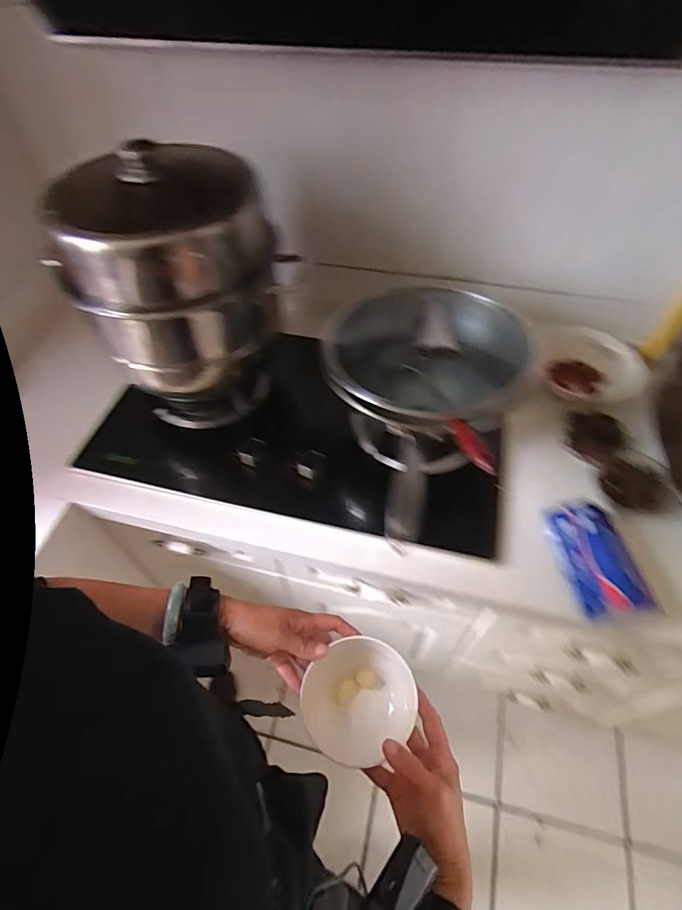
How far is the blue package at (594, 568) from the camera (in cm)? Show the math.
Endpoints: (568, 503), (623, 612)
Real size ≈ 17.9 cm
Apparent size = √((623 − 568)² + (612 − 503)²) = 122 px
Focal length ≈ 470 px
Distance from the camera = focal length × real size ÷ apparent size = 470 × 17.9 ÷ 122 = 69.0 cm
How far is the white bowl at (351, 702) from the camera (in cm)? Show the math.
Endpoints: (358, 635), (358, 769)
Real size ≈ 14.0 cm
Apparent size = 769 − 635 = 134 px
Distance from the camera = focal length × real size ÷ apparent size = 470 × 14.0 ÷ 134 = 49.1 cm
